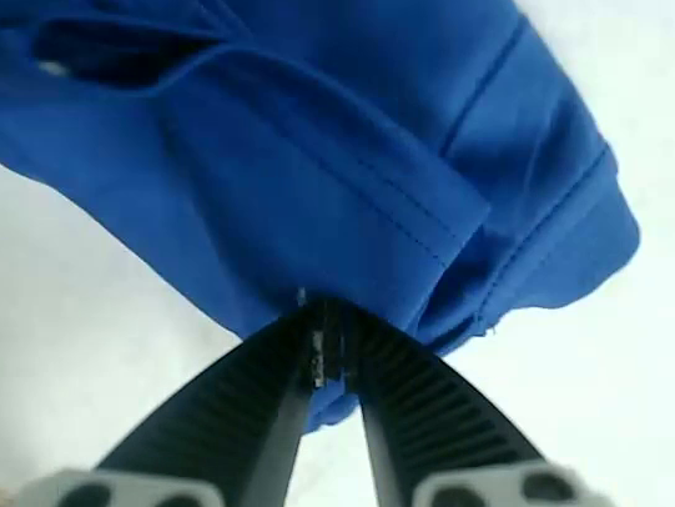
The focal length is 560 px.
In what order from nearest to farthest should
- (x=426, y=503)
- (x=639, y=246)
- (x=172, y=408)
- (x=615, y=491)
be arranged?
(x=426, y=503) < (x=172, y=408) < (x=639, y=246) < (x=615, y=491)

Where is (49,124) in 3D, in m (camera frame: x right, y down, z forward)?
(-0.066, -0.030, 0.134)

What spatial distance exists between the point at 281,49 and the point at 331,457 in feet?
0.431

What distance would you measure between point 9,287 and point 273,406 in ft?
0.358

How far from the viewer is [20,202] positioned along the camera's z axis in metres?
0.158

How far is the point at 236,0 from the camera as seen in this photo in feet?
0.427

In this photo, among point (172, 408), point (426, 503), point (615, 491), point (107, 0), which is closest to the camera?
point (426, 503)

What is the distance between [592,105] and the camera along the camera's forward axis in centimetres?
14.6

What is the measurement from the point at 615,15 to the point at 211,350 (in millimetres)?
146

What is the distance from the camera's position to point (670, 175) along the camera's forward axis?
6.03 inches

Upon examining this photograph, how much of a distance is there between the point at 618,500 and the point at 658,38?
15.7 cm

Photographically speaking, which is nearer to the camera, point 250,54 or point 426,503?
point 426,503

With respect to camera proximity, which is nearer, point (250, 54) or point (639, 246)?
point (250, 54)

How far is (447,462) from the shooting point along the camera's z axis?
85 mm

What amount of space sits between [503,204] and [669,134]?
0.053 m

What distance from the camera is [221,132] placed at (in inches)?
5.32

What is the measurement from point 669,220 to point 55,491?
16.1 cm

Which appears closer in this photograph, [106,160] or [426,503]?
[426,503]

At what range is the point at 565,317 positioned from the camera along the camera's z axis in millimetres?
171

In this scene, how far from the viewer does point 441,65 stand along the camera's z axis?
0.430 ft

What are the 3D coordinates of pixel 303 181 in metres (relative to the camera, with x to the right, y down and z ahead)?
(-0.008, -0.017, 0.135)

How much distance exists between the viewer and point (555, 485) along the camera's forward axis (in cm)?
7.6

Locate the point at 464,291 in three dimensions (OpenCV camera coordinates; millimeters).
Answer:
(33, 10, 145)
